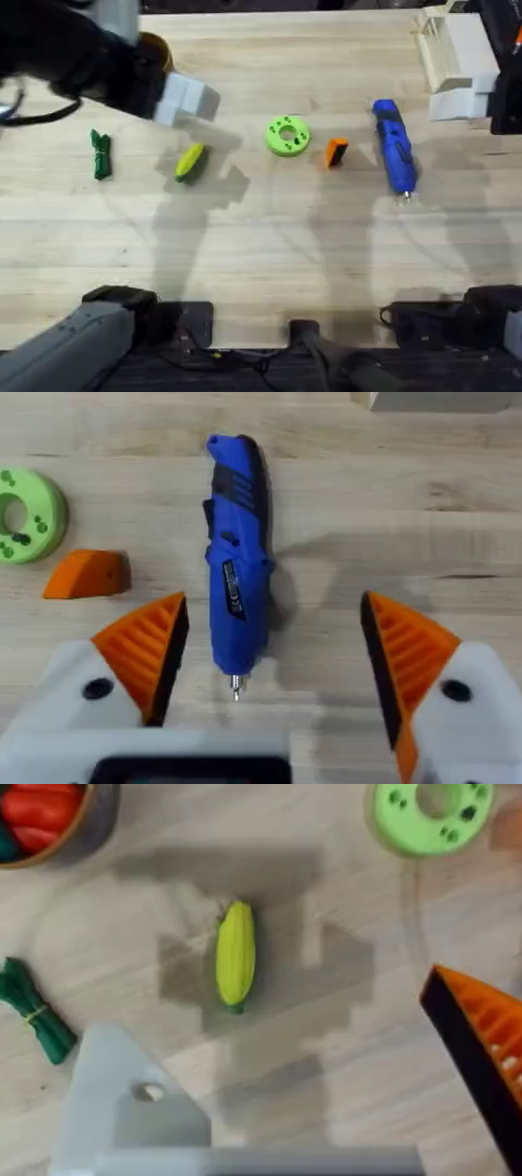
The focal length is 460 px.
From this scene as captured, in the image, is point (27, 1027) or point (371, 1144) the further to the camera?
point (371, 1144)

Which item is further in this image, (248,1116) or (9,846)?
(248,1116)

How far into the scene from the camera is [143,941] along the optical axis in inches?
15.73

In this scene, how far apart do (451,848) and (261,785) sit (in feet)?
0.56

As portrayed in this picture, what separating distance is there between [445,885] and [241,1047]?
0.23 m

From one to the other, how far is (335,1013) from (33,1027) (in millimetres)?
267

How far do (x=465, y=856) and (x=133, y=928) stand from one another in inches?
11.90

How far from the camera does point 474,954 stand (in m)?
0.44

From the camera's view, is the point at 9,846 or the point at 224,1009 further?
the point at 224,1009

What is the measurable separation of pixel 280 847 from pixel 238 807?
0.05m

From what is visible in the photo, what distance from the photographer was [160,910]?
401 mm

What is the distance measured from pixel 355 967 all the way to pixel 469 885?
12.5 cm

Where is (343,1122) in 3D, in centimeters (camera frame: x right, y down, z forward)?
(7.3, 12.9, 42.1)

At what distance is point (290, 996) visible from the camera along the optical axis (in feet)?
1.36

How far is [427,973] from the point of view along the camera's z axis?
0.43 meters

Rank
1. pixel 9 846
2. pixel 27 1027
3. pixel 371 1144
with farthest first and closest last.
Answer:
pixel 371 1144, pixel 27 1027, pixel 9 846

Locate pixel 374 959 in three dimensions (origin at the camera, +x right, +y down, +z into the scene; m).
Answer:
(0.100, -0.018, 0.425)

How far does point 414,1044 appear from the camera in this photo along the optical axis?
0.43 metres

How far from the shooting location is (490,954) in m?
0.44

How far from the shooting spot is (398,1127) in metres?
0.43

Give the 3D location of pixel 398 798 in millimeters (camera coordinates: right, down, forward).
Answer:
(112, -150, 398)

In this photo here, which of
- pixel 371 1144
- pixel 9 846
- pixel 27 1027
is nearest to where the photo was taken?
pixel 9 846

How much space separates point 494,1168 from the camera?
17.20 inches
